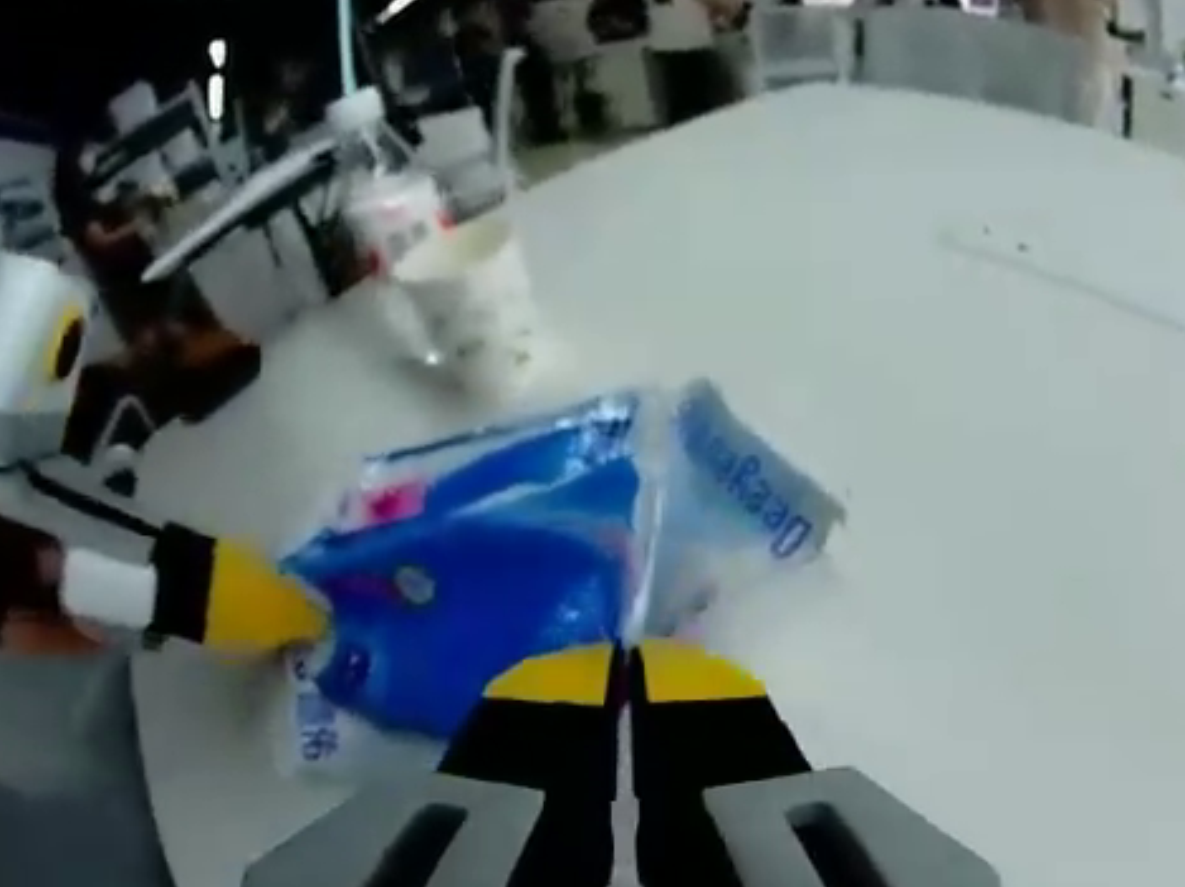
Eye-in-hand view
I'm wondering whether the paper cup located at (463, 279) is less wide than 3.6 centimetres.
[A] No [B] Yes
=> A
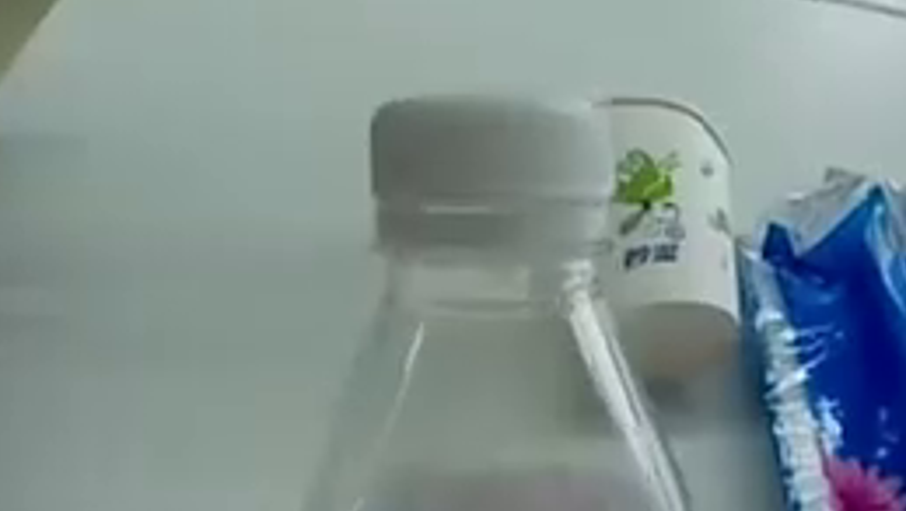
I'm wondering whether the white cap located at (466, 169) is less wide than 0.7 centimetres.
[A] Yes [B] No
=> B
